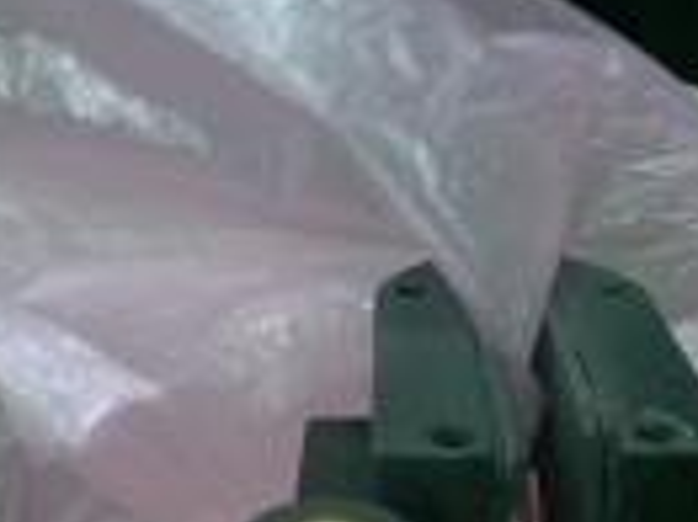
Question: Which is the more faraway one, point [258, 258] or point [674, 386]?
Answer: point [258, 258]

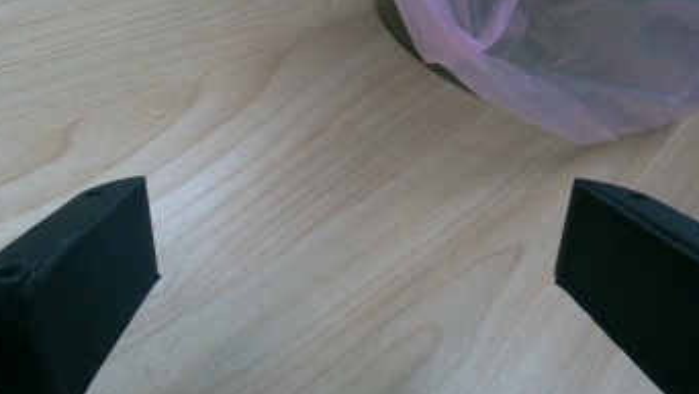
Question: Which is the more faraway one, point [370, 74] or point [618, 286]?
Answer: point [370, 74]

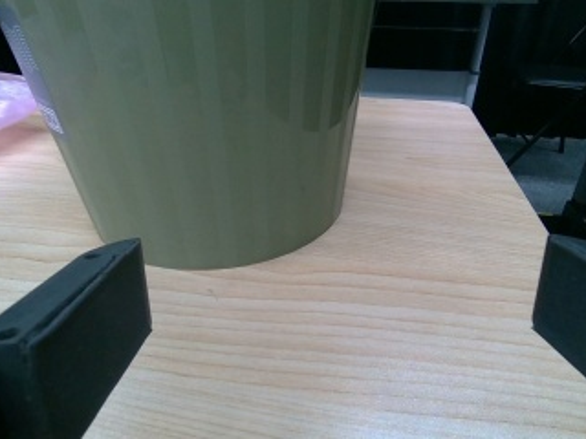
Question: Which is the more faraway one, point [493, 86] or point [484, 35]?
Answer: point [493, 86]

